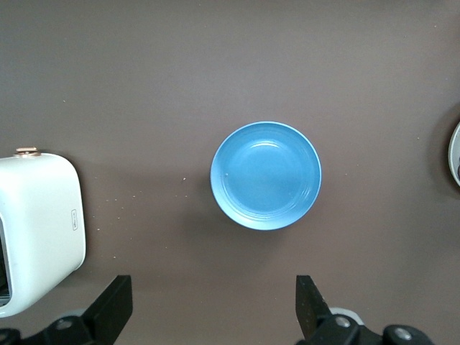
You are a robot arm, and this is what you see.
depth reading for the blue plate = 514 mm
width of the blue plate in scene = 197 mm
